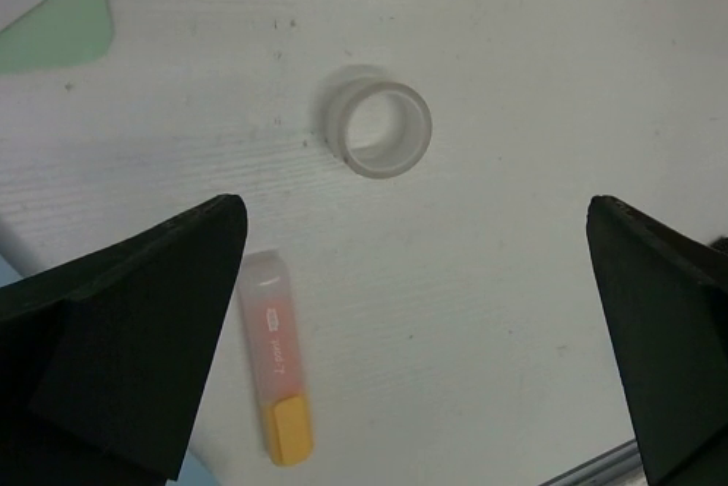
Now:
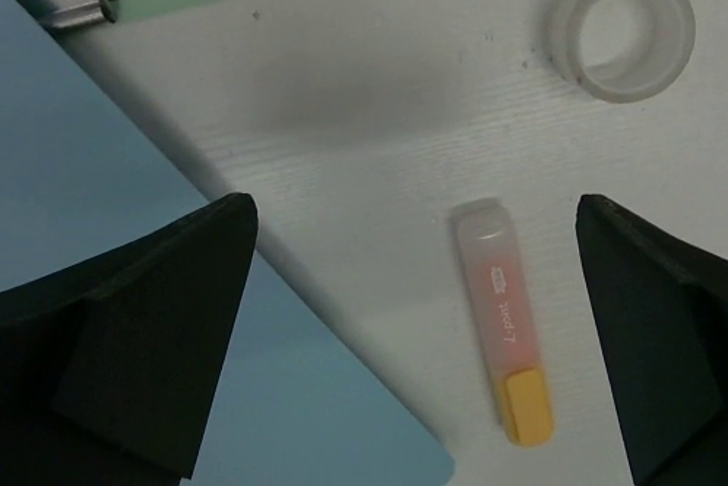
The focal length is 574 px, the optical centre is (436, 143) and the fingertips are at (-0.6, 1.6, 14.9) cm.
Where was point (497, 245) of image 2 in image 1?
[273, 290]
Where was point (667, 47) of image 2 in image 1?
[412, 139]
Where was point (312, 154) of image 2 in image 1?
[109, 211]
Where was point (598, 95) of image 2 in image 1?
[359, 172]
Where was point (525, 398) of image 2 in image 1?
[289, 423]
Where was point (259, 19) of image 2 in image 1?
[71, 90]
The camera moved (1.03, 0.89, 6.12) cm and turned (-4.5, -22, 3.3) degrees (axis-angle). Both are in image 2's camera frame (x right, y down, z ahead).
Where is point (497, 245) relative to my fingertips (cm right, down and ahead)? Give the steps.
Same point in image 1: (273, 290)
Lens distortion: small
Corrected for the turn = (273, 290) rotated by (4.5, 22, -3.3) degrees = (506, 241)
Shift in x = 506 - 497 = 9 px, too small to triangulate
Depth by eye ~ 24.0 cm
Right of the camera = (x - centre x) * depth / focal length = (497 - 436) * 24.0 / 574 = 2.6 cm
Down from the camera = (y - centre y) * depth / focal length = (245 - 143) * 24.0 / 574 = 4.3 cm
Offset = (right, down, depth) - fingertips = (2.6, 4.3, 24.0) - (-0.6, 1.6, 14.9) = (3.2, 2.7, 9.1) cm
Between the fingers? no
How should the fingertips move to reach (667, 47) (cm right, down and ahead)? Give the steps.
Same point in image 1: (412, 139)
Lens distortion: small
Corrected for the turn = (412, 139) rotated by (4.5, 22, -3.3) degrees = (639, 86)
Shift in y = 86 - 47 = 39 px
Pixels from centre = 86 - 143 = -57 px
Depth = (focal length * move down - pixels from centre * move ahead) / shift = (574 * 0.89 - (-57) * 6.12) / 39 = (510.86 - (-348.84)) / 39 = 859.7 / 39 = 22.0 cm
Right of the camera = (x - centre x) * depth / focal length = (667 - 436) * 22.0 / 574 = 8.9 cm
Down from the camera = (y - centre y) * depth / focal length = (47 - 143) * 22.0 / 574 = -3.7 cm
Offset = (right, down, depth) - fingertips = (8.9, -3.7, 22.0) - (-0.6, 1.6, 14.9) = (9.5, -5.3, 7.1) cm
Between the fingers? no
